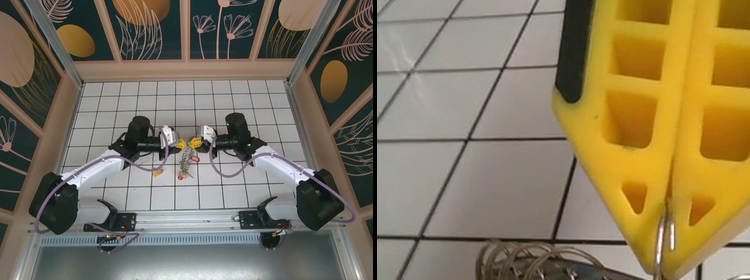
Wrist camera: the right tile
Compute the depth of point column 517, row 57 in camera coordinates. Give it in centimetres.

52.7

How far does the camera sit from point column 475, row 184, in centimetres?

40.9

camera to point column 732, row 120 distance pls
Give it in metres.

0.095

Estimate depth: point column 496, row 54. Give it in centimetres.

53.9

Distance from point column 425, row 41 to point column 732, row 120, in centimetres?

53.7

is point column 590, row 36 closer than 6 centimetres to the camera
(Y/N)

N

